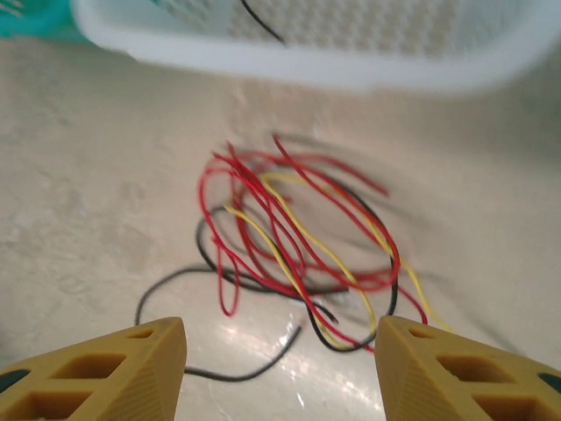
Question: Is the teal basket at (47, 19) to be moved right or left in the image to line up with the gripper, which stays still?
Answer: Right

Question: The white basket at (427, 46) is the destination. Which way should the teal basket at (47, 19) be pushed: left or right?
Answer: Right

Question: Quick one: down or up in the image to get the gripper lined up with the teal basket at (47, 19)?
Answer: Up

